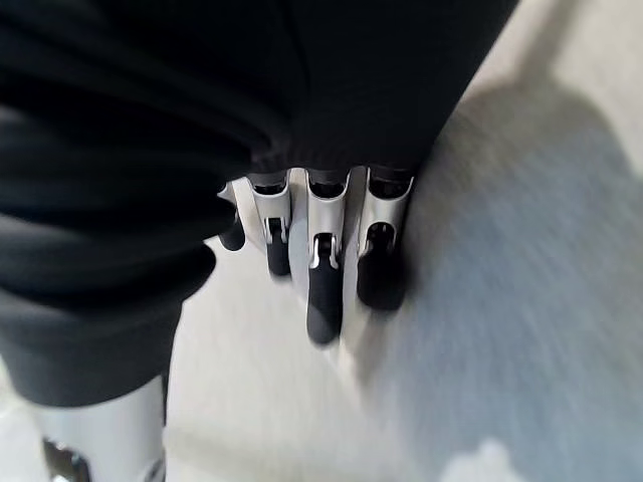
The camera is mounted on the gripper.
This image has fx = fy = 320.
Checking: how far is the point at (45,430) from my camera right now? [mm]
67
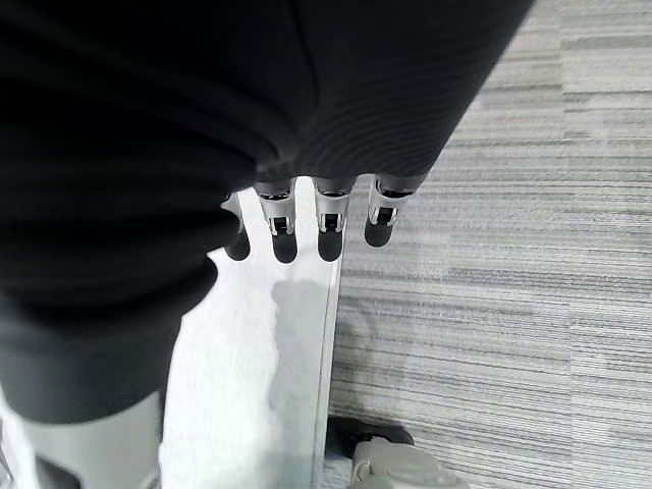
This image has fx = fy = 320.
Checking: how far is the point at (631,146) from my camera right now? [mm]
615
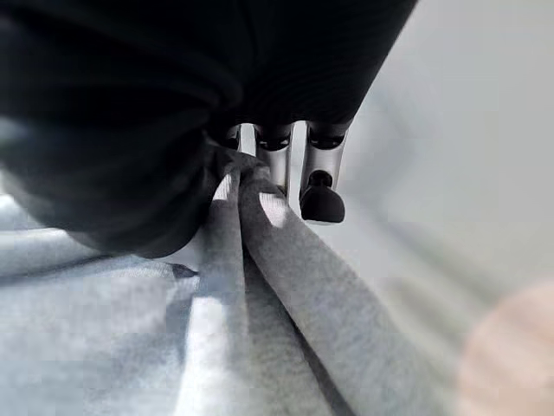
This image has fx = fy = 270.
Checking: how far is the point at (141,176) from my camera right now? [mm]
66
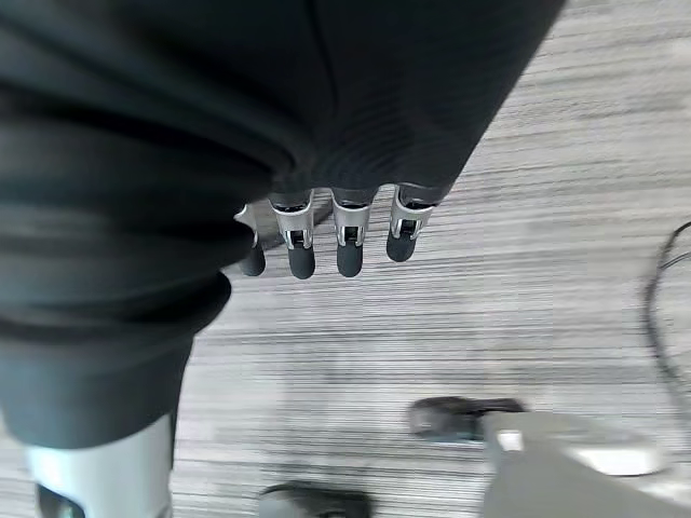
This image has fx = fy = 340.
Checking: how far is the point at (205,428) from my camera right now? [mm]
854
